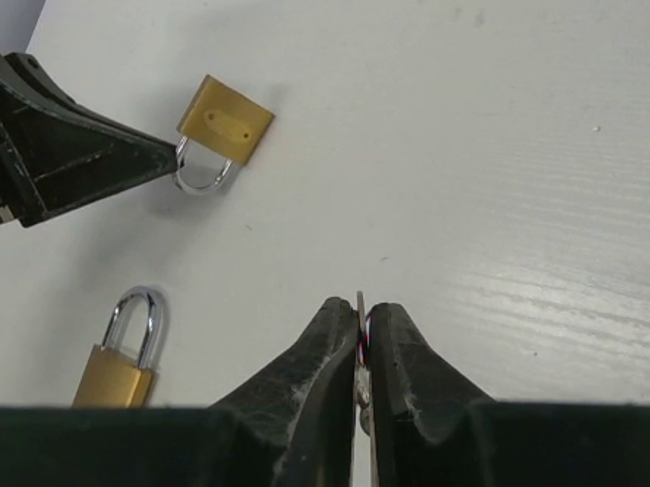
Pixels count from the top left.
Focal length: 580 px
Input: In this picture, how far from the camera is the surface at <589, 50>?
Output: 248 mm from the camera.
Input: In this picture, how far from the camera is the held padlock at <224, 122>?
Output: 363 mm from the camera.
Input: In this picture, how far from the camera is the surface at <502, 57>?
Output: 277 mm from the camera.
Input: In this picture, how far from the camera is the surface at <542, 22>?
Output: 268 mm from the camera.
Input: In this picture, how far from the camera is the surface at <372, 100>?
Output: 325 mm from the camera.
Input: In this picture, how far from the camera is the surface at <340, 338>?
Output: 111 mm from the camera.
